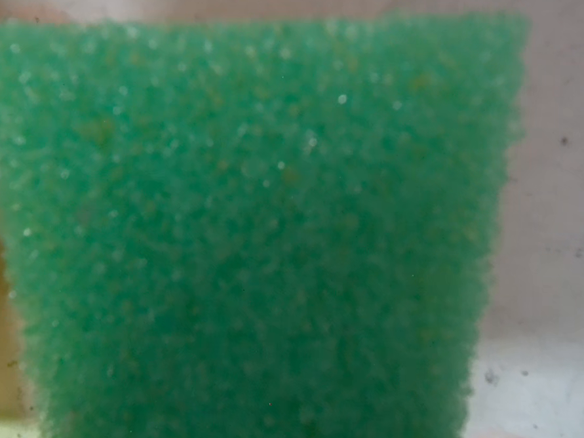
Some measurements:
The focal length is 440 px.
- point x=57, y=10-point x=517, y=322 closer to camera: point x=57, y=10
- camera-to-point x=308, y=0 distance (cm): 8.8
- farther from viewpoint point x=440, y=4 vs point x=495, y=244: point x=495, y=244
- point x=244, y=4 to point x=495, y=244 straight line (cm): 7.8
